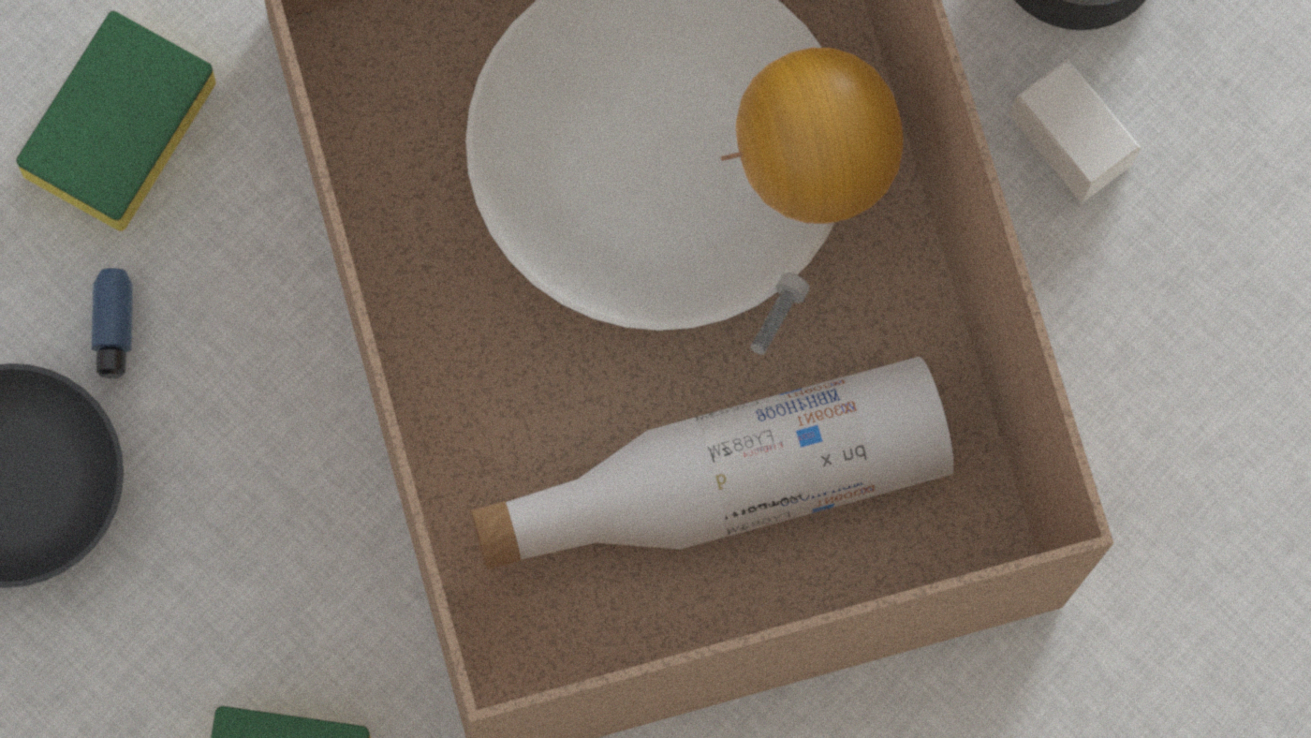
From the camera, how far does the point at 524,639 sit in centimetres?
185.0

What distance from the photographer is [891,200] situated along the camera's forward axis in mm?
1908

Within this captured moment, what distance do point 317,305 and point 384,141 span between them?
9.1cm

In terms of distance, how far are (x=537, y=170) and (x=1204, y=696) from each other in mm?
421

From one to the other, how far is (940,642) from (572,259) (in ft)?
0.86

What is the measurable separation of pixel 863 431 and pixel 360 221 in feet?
0.92

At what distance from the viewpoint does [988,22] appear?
193.5 centimetres

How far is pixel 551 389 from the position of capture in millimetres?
1879

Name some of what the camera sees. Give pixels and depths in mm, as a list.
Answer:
- sponge (116, 121): 1879 mm
- bottle (739, 469): 1812 mm

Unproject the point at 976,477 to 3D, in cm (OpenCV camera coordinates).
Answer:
(15.9, 5.4, 187.6)

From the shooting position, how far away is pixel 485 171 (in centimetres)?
185.8

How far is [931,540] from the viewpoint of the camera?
186.8cm

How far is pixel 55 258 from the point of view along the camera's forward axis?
1890 mm

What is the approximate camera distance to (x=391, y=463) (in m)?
1.83

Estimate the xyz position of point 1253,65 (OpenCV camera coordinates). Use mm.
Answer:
(306, -155, 1934)
